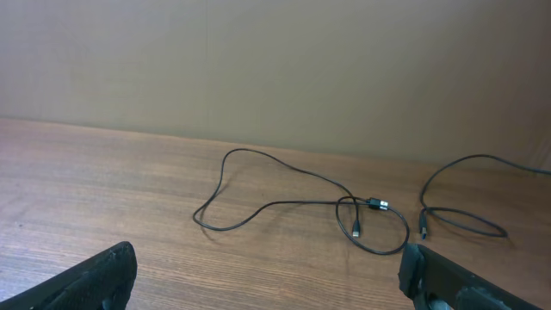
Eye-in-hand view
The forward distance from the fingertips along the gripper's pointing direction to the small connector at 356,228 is 0.25 m.
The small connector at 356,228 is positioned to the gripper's right.
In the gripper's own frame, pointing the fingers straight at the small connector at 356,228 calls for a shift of 0.12 m to the right and 0.19 m down.
